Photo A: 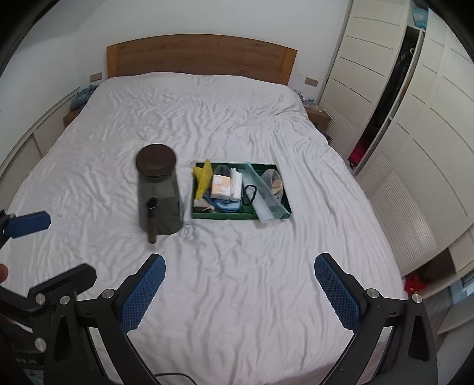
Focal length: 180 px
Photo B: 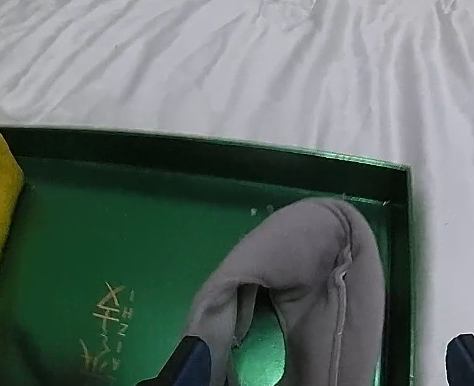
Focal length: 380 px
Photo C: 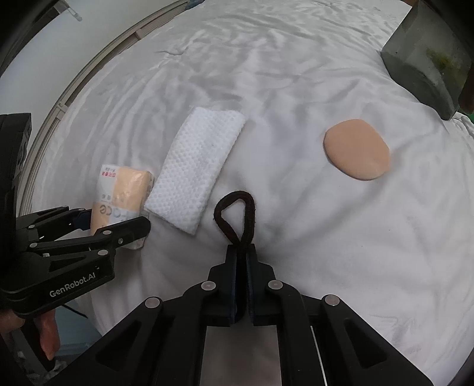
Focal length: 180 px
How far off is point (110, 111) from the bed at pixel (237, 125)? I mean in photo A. 31.0 inches
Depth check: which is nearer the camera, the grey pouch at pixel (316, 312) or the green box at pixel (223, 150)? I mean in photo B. the grey pouch
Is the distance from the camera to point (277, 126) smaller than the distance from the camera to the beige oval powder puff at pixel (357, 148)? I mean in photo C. nope
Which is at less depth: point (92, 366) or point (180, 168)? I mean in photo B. point (92, 366)
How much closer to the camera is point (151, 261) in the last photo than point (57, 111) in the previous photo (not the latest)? 3.0 inches
